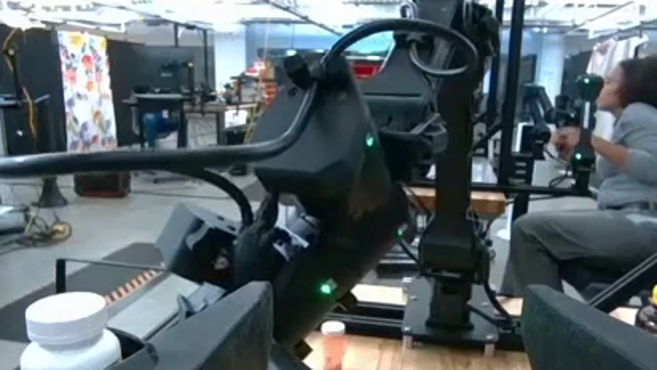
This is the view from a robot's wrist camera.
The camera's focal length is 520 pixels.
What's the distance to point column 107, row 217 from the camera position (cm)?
441.3 centimeters
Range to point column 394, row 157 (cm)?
29.4 centimeters
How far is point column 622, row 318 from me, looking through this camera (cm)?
70.1 centimeters
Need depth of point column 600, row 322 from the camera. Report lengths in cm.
8.1 centimeters
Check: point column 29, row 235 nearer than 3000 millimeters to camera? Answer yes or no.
no
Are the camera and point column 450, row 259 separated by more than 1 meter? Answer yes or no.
no
